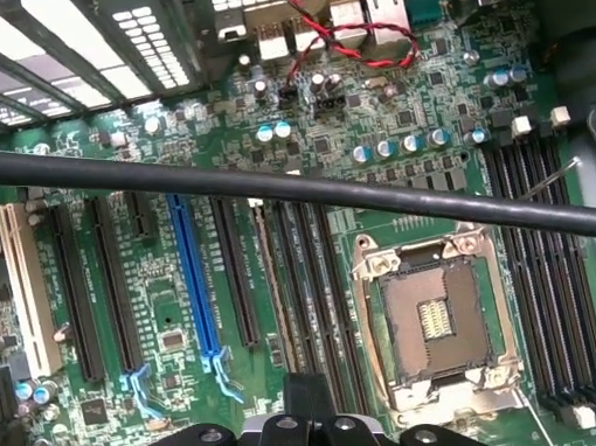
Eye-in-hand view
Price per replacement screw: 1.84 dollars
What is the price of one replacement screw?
1.84 dollars
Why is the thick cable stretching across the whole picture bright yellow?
The thick cable crossing the picture is black, not yellow.
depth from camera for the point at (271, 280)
23.7 cm
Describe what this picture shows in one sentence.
A green computer motherboard inside a case is seen from above, with expansion slots, memory slots and a processor socket, a black cable crossing over it and part of a gripper at the bottom edge.
